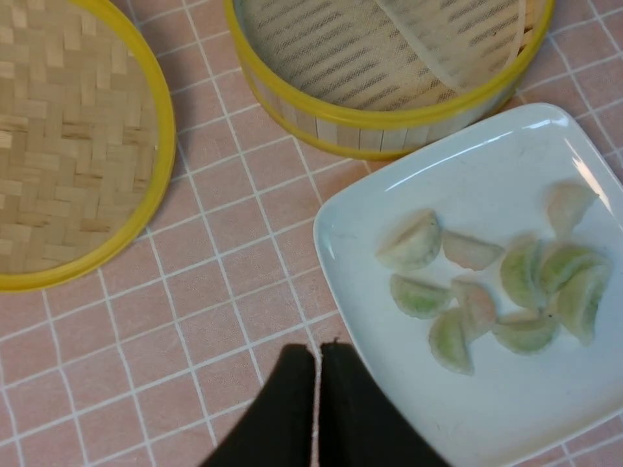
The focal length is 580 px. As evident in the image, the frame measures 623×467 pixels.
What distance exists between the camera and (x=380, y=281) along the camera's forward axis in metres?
0.459

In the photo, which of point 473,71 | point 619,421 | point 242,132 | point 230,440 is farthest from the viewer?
point 242,132

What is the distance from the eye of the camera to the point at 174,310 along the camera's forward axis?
1.534 feet

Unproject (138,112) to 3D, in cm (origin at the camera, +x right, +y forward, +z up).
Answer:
(-14.3, 48.7, 10.0)

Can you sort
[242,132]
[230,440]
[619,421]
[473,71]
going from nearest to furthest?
[230,440] → [619,421] → [473,71] → [242,132]

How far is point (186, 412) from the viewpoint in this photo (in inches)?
17.51

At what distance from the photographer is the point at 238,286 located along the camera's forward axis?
470mm

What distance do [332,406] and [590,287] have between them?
392 mm

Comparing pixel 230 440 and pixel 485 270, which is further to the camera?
pixel 485 270

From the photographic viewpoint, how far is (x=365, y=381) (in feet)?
0.320

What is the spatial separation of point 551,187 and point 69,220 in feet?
1.289

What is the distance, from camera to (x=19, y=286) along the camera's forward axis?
0.469 m

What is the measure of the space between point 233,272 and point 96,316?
116 mm

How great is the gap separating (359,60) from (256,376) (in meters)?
0.270

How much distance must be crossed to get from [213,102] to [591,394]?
38.2 centimetres

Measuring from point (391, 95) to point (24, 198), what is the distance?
315 mm

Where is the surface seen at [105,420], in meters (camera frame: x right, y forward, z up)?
(-0.158, 0.446, -0.143)

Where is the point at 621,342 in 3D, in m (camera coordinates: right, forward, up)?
(0.229, 0.438, -0.081)

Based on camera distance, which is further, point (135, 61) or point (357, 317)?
point (135, 61)

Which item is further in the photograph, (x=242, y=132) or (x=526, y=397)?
(x=242, y=132)

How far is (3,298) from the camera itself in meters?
0.477

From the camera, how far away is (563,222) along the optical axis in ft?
1.509

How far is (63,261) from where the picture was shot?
0.476 meters
